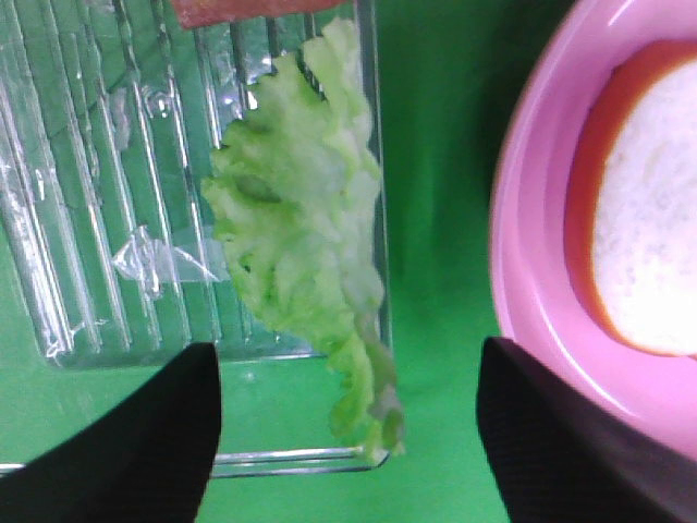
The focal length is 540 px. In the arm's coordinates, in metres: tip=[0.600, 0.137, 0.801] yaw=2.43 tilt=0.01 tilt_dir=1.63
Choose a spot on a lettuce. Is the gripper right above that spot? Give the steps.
Lettuce: pixel (291, 191)
Going straight down, the gripper lands at: (341, 266)
Error right in the picture ~ -0.017 m
Error up in the picture ~ 0.024 m
Picture right, in the arm's axes = (cos(yaw), sin(yaw)) = (cos(2.43), sin(2.43)) = (-0.757, 0.653)
Picture up, in the arm's axes = (-sin(yaw), cos(yaw)) = (-0.653, -0.757)
Move = error right * picture right + error up * picture up = -0.017 * (-0.757, 0.653) + 0.024 * (-0.653, -0.757) = (-0.003, -0.029) m
Goal = tip + move = (0.600, 0.137) + (-0.003, -0.029) = (0.597, 0.108) m
Distance to move = sqrt((-0.003)**2 + (-0.029)**2) = 0.029 m
Lined up (within 0.02 m)? 0.029 >= 0.02, so no
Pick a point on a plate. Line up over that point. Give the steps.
Plate: pixel (647, 391)
Going straight down, the gripper lands at: (341, 266)
Error right in the picture ~ 0.106 m
Error up in the picture ~ -0.042 m
Picture right, in the arm's axes = (cos(yaw), sin(yaw)) = (cos(2.43), sin(2.43)) = (-0.757, 0.653)
Picture up, in the arm's axes = (-sin(yaw), cos(yaw)) = (-0.653, -0.757)
Move = error right * picture right + error up * picture up = 0.106 * (-0.757, 0.653) + (-0.042) * (-0.653, -0.757) = (-0.053, 0.101) m
Goal = tip + move = (0.600, 0.137) + (-0.053, 0.101) = (0.547, 0.238) m
Distance to move = sqrt((-0.053)**2 + 0.101**2) = 0.114 m
Lined up before moving (within 0.02 m)? 0.114 >= 0.02, so no
